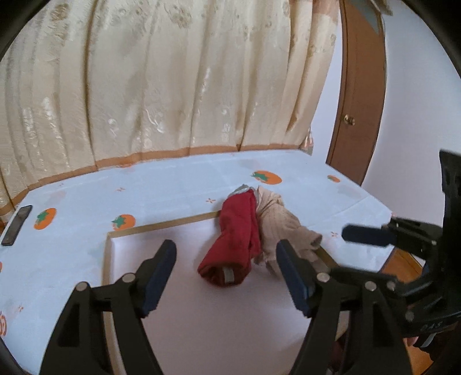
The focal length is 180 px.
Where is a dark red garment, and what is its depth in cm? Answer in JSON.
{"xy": [237, 245], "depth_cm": 20.4}
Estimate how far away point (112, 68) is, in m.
0.303
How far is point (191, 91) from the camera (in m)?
0.456
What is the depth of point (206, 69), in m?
0.419
